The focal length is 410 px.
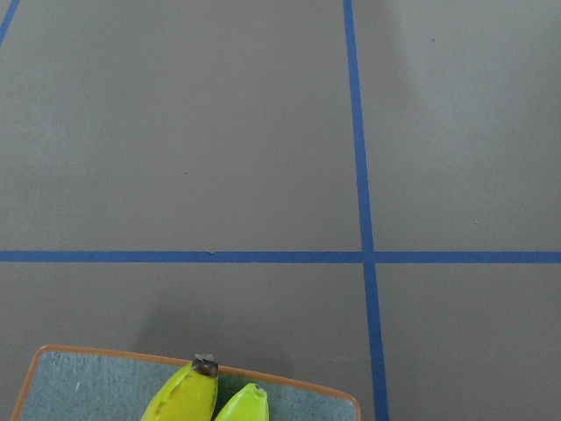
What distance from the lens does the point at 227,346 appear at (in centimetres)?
32.1

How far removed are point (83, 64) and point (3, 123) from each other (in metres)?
0.103

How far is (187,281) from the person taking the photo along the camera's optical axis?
34.3cm

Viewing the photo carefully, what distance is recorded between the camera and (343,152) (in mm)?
390

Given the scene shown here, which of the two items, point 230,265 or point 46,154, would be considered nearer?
point 230,265

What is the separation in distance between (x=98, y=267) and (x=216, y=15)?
31.2 cm

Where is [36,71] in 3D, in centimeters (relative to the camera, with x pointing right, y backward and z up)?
(-26.7, -44.3, 15.4)

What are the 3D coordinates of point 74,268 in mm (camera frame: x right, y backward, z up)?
(-177, -350, -49)

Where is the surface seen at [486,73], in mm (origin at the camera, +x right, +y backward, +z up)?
(216, -425, 145)

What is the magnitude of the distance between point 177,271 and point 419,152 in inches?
9.78

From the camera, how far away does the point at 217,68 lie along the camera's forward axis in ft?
1.435

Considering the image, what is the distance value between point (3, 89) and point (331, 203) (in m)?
0.371

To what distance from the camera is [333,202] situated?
1.212 feet

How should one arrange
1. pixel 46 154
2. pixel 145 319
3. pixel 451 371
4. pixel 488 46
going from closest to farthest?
pixel 451 371 < pixel 145 319 < pixel 46 154 < pixel 488 46

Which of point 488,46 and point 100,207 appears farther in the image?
point 488,46

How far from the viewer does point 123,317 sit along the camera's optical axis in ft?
1.088

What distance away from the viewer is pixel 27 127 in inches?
16.24

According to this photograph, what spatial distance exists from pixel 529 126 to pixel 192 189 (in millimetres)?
332

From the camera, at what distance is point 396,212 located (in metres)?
0.363

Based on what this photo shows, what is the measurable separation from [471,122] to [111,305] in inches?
14.65

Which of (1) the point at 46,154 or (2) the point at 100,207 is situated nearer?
(2) the point at 100,207

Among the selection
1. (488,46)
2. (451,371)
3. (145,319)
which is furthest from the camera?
(488,46)

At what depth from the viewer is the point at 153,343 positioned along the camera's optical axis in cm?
32.3
